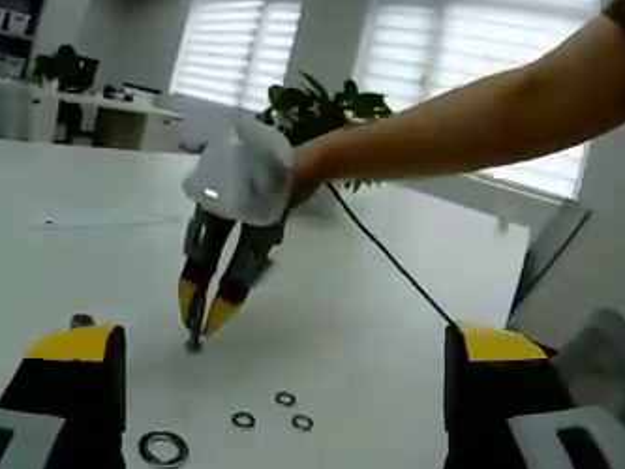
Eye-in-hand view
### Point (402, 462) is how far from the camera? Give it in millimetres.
roughly 291 millimetres

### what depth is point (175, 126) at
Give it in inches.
roughly 130.4 inches

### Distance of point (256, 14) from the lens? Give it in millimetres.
roughly 3327 millimetres

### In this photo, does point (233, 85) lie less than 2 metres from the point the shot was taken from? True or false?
false

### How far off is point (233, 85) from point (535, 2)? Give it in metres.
roughly 2.738 metres

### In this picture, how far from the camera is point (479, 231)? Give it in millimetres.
roughly 1394 millimetres

